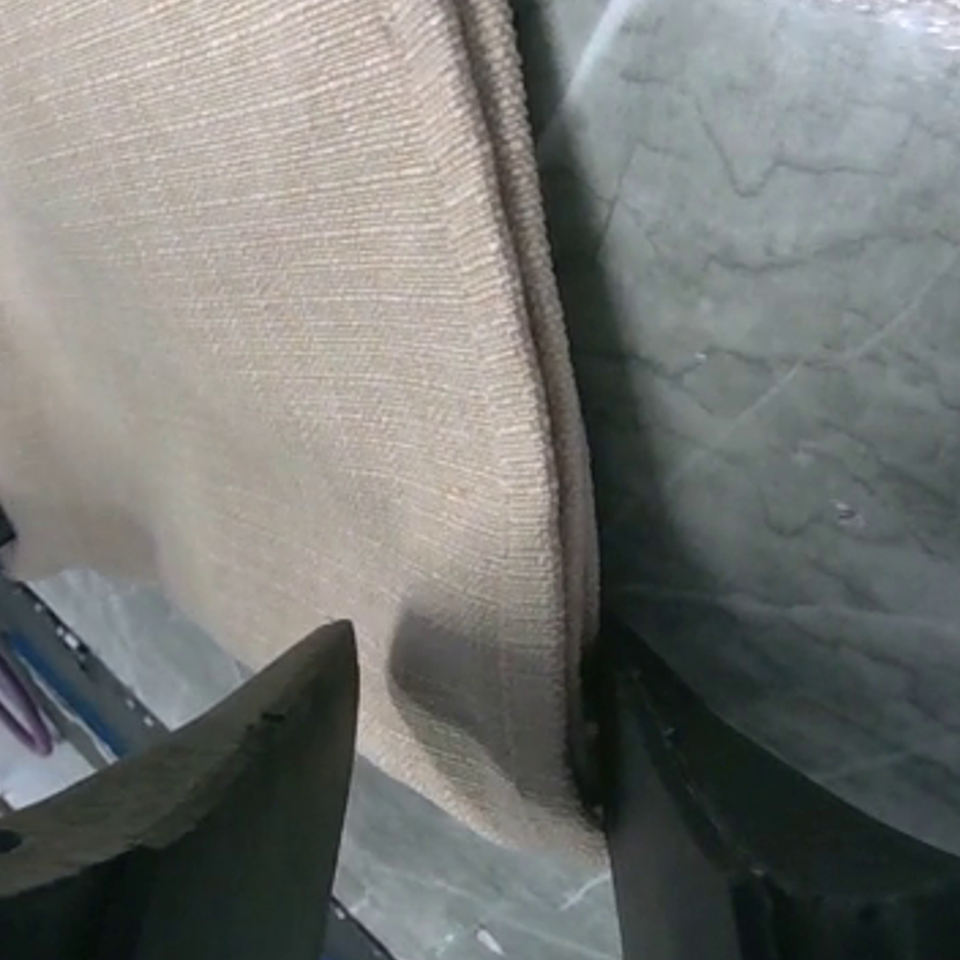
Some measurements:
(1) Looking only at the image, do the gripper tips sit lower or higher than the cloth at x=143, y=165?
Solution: lower
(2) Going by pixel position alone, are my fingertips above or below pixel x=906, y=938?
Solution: above
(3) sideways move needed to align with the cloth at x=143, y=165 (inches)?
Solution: 2.0in left
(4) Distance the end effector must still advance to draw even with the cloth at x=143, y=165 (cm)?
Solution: 6.0cm
